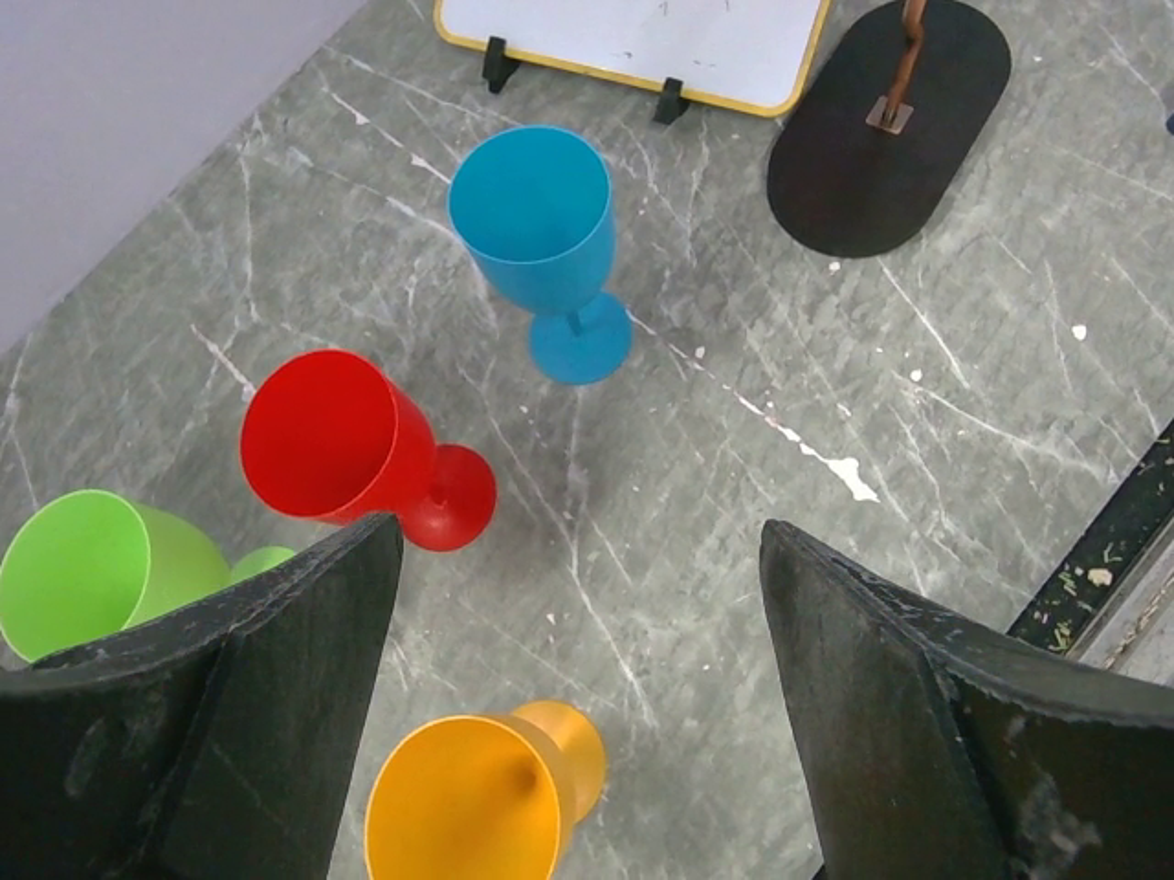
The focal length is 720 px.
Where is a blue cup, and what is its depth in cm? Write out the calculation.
Location: (532, 191)
Edge pixels: (495, 289), (613, 218)
Span in the image = sqrt((613 - 495)^2 + (289 - 218)^2) = 138 px
Actual span: about 7.2 cm
Distance = focal length * actual span / span in the image = 720 * 7.2 / 138 = 37.6 cm
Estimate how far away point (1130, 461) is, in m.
0.433
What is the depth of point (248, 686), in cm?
8.8
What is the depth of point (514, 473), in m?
0.494
